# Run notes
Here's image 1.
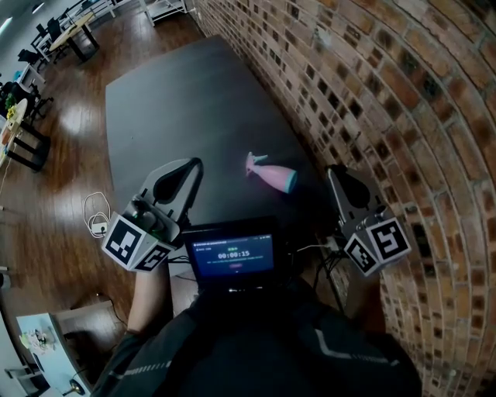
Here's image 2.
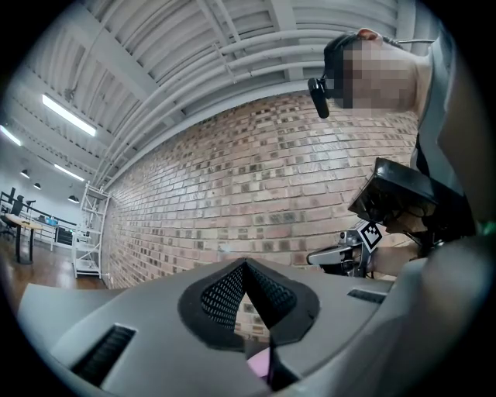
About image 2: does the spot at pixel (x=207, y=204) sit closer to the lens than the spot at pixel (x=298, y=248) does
no
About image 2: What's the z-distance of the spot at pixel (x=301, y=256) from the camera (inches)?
17.2 in
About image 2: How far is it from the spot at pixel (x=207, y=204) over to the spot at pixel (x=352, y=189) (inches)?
30.9 in
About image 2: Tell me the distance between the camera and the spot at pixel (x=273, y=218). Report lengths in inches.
20.9 in
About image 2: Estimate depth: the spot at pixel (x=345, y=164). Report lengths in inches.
19.5 in
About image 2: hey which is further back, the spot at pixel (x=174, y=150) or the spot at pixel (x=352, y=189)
the spot at pixel (x=174, y=150)
